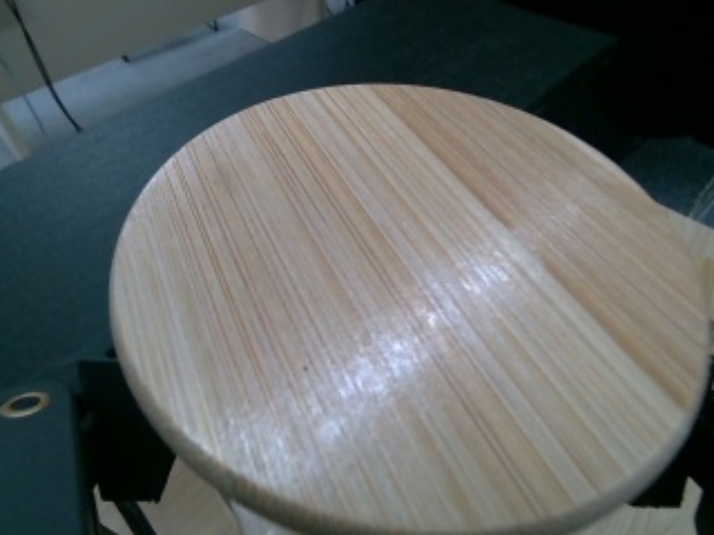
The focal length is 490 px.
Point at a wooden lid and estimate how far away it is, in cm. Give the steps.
Location: (409, 302)
Edges: (110, 309), (706, 309)
Apparent span = 706 - 110 = 596 px
Physical span ~ 8.6 cm
Depth = focal length * physical span / apparent span = 490 * 8.6 / 596 = 7.1 cm
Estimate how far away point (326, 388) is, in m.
0.06
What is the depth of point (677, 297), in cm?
7.0
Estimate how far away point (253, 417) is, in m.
0.06
